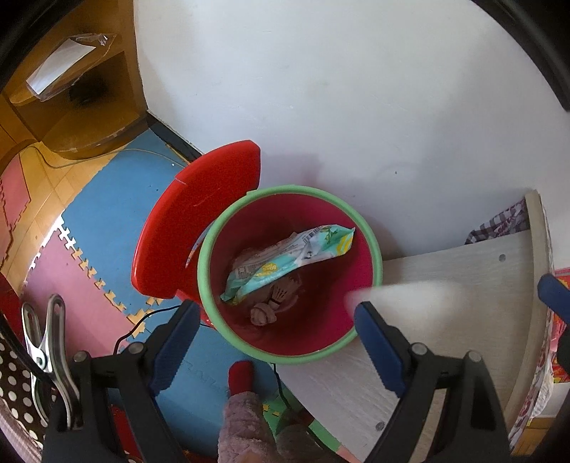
Operator: Length of the straight line joining pixel [278, 187] and the teal wipes packet at [285, 258]?
Robot: About 102mm.
Operator: Estimate how far from the lens the teal wipes packet at [285, 258] is.
Robot: The depth is 291mm.
Operator: is pixel [362, 211] behind the pale bed board at [463, 277] depth-wise
Robot: yes
